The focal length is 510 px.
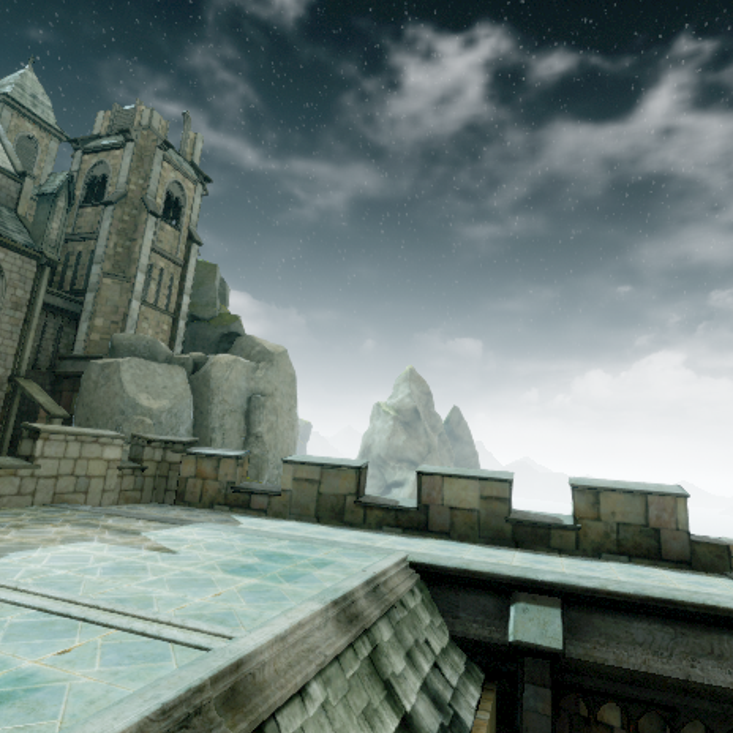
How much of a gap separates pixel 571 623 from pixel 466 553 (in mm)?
2791

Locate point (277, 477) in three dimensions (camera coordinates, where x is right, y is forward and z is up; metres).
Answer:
(-5.52, 31.63, -6.75)

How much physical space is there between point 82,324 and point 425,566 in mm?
25556

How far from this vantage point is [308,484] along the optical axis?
13.8m

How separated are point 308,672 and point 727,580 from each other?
9.24 m

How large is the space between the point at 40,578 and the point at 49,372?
81.3ft

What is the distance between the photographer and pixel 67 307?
1076 inches

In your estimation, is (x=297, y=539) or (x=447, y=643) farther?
(x=297, y=539)

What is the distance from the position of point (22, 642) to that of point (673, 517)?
11622 mm

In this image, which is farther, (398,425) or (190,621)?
(398,425)

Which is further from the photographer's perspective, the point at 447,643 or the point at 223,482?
the point at 223,482

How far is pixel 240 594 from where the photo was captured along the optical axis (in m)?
5.95

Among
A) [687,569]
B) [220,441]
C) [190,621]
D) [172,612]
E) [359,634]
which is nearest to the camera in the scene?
[190,621]

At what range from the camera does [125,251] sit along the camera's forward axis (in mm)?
29048

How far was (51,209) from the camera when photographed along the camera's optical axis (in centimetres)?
2568

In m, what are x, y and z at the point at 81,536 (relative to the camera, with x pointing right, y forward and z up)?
(-4.74, 8.55, -2.79)

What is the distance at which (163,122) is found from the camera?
105 feet

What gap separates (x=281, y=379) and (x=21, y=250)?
53.3 feet

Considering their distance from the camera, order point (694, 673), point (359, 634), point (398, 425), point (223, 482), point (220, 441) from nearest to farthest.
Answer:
point (359, 634) → point (694, 673) → point (223, 482) → point (220, 441) → point (398, 425)

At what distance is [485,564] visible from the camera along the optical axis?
8902 mm

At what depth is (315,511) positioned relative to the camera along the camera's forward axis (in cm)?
1365

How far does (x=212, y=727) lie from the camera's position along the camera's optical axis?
3.50 metres

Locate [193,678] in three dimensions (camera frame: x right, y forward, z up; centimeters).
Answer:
(-121, 367, -215)
